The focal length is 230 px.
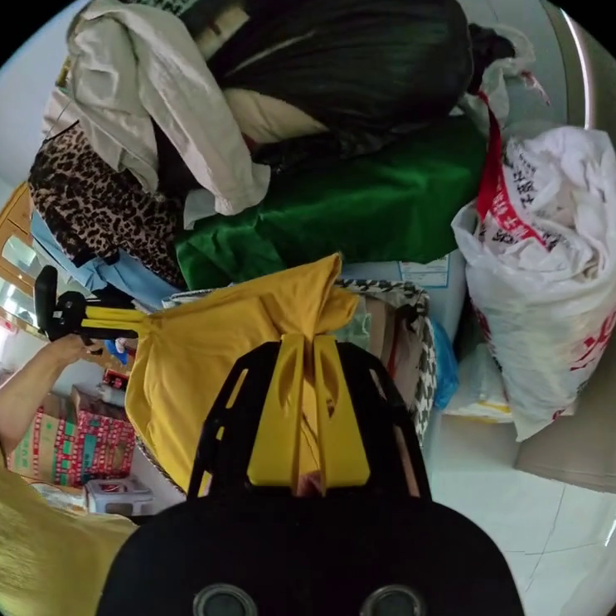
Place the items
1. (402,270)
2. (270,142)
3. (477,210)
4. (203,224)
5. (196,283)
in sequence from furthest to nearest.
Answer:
(196,283), (203,224), (402,270), (270,142), (477,210)

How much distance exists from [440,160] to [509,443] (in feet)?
2.898

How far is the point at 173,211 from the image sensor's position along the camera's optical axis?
0.550 metres

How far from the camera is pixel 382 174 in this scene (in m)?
0.240

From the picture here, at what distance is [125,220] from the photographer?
442mm

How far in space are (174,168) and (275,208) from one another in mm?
200

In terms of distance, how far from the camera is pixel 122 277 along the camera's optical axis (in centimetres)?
68.5

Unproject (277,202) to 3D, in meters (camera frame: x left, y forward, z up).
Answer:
(0.043, 0.311, 0.149)

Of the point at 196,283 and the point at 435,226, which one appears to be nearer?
the point at 435,226

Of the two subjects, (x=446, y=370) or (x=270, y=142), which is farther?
(x=446, y=370)

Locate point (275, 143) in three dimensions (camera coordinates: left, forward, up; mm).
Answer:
(44, 277, 227)

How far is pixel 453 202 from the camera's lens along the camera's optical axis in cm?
21.7

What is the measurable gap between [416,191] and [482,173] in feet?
0.298

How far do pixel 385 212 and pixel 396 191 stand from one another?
29 mm

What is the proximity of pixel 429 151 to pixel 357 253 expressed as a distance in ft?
0.529

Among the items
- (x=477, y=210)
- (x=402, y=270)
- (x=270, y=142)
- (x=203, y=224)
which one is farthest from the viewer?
(x=203, y=224)

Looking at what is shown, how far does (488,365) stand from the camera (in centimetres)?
38.1

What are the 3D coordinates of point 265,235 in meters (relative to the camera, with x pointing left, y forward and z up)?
(0.063, 0.338, 0.109)

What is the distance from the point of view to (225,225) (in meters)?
0.365

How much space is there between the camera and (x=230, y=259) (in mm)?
402

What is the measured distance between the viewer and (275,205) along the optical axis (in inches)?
12.25

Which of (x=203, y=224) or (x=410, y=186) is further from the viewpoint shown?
(x=203, y=224)

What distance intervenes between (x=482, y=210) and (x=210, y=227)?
16.12 inches
